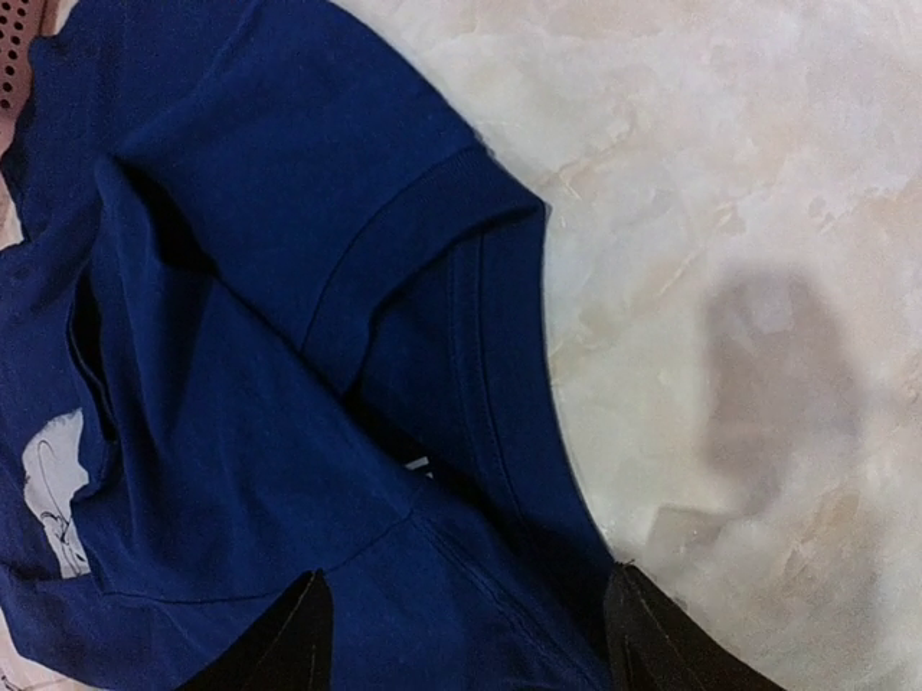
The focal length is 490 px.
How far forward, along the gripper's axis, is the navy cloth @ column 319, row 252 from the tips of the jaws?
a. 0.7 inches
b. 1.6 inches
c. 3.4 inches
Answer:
c. 3.4 inches
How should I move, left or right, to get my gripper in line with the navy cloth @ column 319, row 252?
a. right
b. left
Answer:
b. left
